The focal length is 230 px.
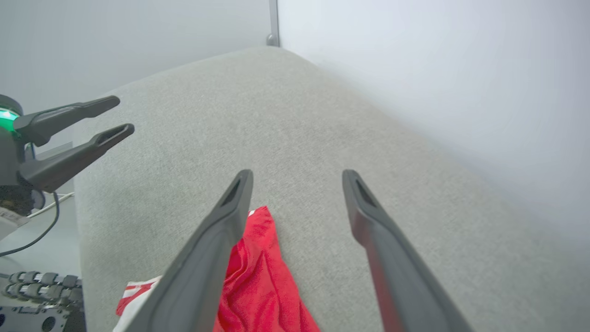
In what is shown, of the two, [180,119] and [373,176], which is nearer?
[373,176]

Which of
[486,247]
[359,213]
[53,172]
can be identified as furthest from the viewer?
[486,247]

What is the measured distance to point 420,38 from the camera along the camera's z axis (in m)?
0.47

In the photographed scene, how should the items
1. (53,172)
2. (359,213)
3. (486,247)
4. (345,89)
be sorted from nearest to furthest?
(359,213) → (53,172) → (486,247) → (345,89)

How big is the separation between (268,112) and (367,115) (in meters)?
0.18

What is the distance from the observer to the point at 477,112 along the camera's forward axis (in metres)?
0.43

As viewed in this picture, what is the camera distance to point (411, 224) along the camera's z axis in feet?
0.88

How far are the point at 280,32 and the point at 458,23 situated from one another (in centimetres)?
70.6

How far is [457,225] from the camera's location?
0.27 meters

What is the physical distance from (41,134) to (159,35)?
2.208 feet

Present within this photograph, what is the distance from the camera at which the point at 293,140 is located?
0.36 m

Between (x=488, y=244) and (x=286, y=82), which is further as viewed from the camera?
(x=286, y=82)

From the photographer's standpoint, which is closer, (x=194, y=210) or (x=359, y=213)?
(x=359, y=213)

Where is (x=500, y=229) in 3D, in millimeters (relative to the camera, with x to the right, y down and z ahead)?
(259, 85, 272)

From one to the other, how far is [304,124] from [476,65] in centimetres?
33.6

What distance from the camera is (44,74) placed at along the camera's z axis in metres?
0.60

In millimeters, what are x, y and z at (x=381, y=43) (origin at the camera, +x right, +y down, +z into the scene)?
(216, -292, 549)

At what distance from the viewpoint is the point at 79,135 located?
396 mm

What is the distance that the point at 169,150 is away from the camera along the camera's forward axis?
1.147 ft

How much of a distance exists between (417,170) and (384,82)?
13.35 inches

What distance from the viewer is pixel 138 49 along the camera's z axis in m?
0.70

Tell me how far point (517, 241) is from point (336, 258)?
0.23 metres

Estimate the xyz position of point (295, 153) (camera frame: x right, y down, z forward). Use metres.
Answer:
(0.003, -0.014, 0.341)
